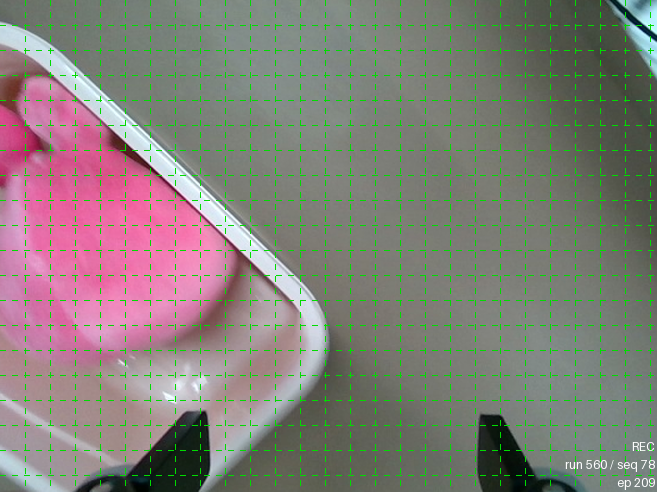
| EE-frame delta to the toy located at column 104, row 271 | 18.3 cm to the left; 3.3 cm up; 16.6 cm forward. |
